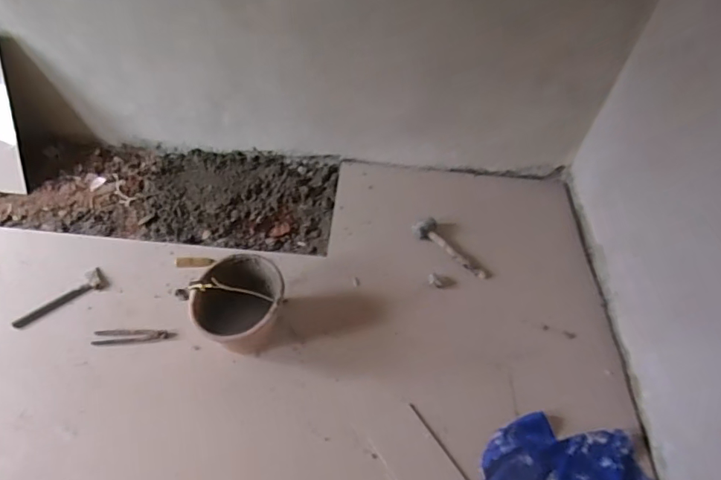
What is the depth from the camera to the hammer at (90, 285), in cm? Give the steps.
Edge pixels: (15, 328), (102, 272)
Actual size parallel to the image plane ≈ 33.6 cm
Size in pixels = sqrt((102 - 15)^2 + (328 - 272)^2) = 103 px
Focal length ≈ 470 px
Distance from the camera = focal length * actual size / size in pixels = 470 * 33.6 / 103 = 153.3 cm
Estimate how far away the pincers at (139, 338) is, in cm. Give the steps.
Edge pixels: (93, 340), (177, 335)
Actual size parallel to the image plane ≈ 26.1 cm
Size in pixels = sqrt((177 - 93)^2 + (340 - 335)^2) = 84 px
Distance from the camera = focal length * actual size / size in pixels = 470 * 26.1 / 84 = 146.0 cm
